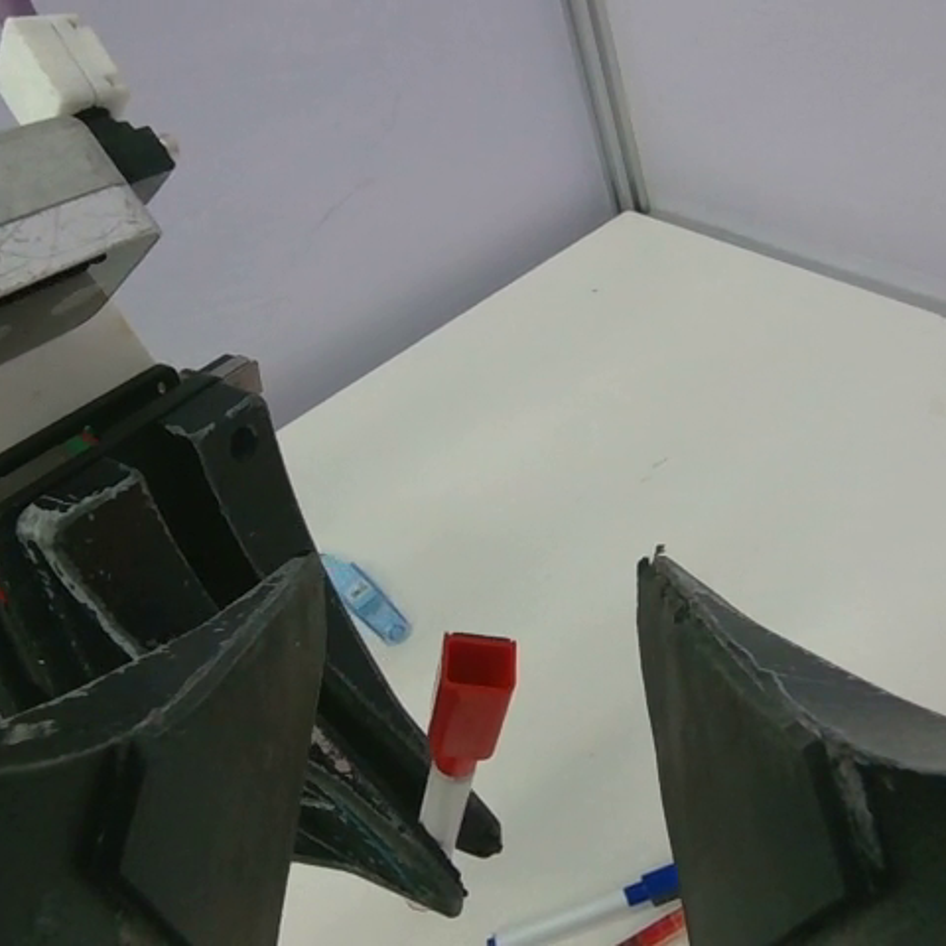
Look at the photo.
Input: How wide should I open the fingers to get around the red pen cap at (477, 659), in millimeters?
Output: 13 mm
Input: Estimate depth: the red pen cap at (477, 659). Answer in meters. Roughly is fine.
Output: 0.15 m
